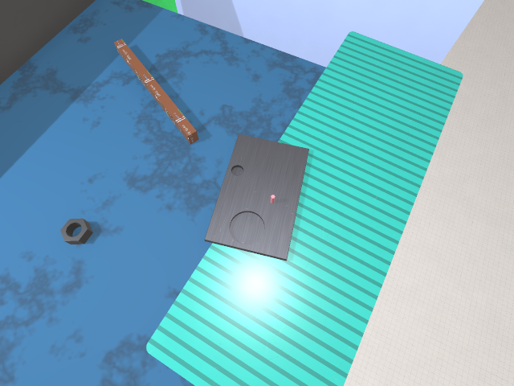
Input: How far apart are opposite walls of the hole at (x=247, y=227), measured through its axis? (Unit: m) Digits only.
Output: 0.05
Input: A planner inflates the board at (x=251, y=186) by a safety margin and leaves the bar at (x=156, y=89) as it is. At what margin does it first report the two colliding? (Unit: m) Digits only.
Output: 0.06
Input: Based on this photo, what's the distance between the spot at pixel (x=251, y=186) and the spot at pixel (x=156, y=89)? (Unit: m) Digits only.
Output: 0.24
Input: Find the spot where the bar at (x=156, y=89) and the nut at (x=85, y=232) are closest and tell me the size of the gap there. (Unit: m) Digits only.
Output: 0.19
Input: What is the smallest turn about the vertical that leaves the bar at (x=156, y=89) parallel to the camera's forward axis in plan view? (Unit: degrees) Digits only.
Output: 39
